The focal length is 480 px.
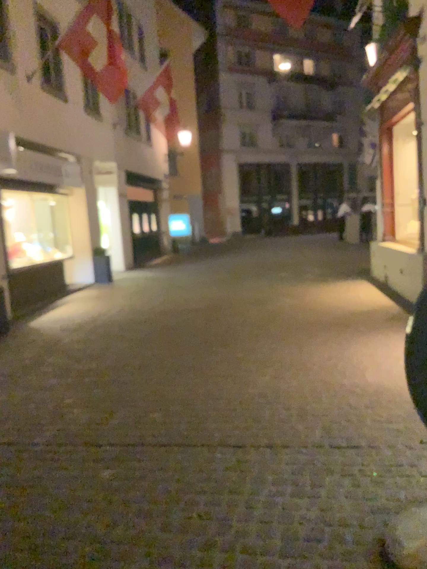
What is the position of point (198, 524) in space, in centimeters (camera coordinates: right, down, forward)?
(-7, 121, 238)

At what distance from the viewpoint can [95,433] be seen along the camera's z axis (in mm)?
3564

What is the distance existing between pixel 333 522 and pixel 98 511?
4.06ft

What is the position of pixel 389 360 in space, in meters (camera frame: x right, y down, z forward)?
(1.55, 0.72, 4.25)

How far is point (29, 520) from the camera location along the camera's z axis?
8.57ft

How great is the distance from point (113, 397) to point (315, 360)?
189 cm

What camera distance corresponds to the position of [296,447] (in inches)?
119

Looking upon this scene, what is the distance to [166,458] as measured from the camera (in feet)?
10.1

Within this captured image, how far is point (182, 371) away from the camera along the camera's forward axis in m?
4.75

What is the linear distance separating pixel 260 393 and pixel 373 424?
104 cm

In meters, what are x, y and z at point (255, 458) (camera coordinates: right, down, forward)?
(0.26, 1.09, 2.93)

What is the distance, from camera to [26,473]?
10.2ft

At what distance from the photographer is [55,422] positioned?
3.86 meters

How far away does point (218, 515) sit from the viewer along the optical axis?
2.42 metres

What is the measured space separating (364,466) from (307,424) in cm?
65

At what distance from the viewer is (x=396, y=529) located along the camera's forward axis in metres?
2.12
